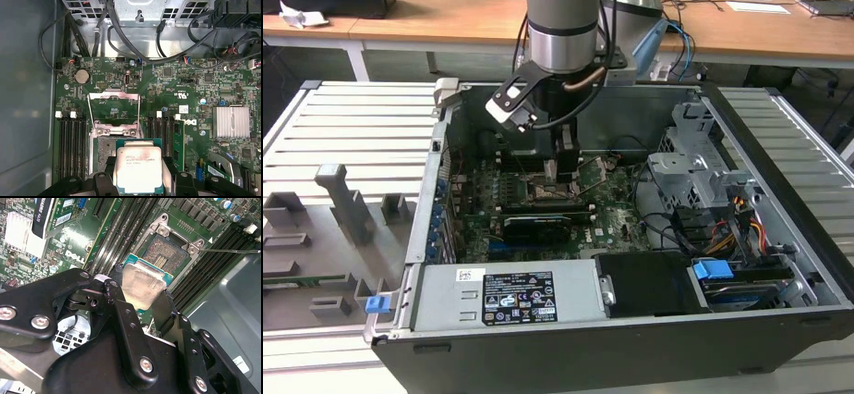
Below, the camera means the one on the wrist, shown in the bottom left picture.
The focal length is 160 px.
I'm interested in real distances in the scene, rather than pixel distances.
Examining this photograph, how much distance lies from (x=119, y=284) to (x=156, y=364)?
68 millimetres

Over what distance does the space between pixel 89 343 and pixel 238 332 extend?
0.579 ft

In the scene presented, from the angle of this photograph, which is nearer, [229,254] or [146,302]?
[146,302]

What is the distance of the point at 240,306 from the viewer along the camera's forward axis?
188 millimetres

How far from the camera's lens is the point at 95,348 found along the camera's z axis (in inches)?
2.58

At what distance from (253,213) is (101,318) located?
0.205 meters

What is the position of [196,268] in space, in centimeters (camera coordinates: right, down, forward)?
(8.9, -3.6, 21.5)

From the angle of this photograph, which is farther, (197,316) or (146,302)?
(197,316)

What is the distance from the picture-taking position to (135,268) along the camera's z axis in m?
0.136

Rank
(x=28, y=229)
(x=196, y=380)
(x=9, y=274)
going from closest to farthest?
1. (x=196, y=380)
2. (x=28, y=229)
3. (x=9, y=274)

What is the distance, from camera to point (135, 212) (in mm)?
180

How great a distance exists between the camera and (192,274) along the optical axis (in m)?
0.221

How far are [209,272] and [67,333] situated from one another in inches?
10.31

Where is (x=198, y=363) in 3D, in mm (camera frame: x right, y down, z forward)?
(33, 33, 78)

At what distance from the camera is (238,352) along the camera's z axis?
0.167 meters

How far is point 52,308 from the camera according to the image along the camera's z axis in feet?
0.231

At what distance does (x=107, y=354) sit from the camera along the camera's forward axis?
0.215 ft

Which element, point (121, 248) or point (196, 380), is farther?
point (121, 248)

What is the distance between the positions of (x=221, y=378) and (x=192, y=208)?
0.165 meters

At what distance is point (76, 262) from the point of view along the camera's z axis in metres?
0.216

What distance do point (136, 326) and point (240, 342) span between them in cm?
15.0

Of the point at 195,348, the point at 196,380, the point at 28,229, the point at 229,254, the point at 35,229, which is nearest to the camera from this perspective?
the point at 196,380

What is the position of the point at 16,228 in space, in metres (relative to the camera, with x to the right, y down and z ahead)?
(-0.129, -0.076, 0.182)
